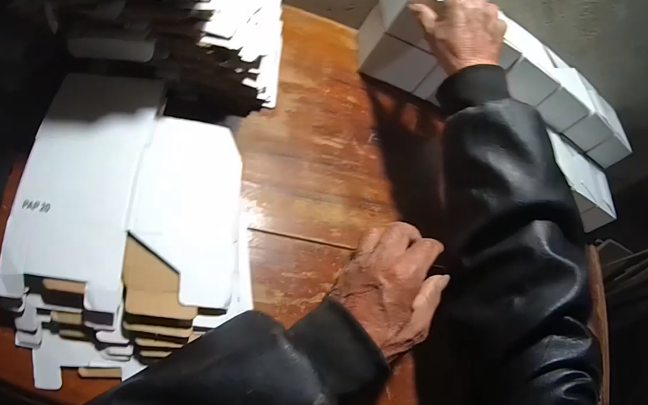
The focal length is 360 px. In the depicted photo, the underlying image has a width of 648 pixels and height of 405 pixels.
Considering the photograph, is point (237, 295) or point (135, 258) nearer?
point (135, 258)

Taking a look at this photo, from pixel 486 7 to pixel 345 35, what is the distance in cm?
25.8

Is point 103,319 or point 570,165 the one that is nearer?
point 103,319

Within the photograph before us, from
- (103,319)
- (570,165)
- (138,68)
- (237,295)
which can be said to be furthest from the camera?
(570,165)

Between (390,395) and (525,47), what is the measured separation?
511mm

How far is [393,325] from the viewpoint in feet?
0.770

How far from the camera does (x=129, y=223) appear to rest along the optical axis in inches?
10.06

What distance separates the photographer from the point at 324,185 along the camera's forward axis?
1.301 feet

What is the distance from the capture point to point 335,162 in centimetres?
41.8

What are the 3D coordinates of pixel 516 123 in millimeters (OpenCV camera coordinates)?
(165, -71, 272)

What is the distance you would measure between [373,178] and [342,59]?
0.207 metres

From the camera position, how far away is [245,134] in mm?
390

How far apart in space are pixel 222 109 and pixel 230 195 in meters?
0.137

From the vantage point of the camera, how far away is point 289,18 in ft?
1.701

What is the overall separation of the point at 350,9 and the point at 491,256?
1.464 ft

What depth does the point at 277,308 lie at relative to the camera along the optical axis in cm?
31.3

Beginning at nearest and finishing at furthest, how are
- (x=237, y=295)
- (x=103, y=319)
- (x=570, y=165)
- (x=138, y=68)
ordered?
(x=103, y=319) < (x=237, y=295) < (x=138, y=68) < (x=570, y=165)

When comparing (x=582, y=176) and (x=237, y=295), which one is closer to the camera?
(x=237, y=295)

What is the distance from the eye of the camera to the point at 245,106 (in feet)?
1.315

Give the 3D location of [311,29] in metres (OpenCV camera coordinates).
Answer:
(-0.018, -0.272, 0.520)

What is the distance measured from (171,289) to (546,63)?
0.609 metres

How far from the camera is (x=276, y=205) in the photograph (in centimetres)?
36.0

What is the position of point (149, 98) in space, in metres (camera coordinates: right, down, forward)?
(-0.174, -0.108, 0.323)
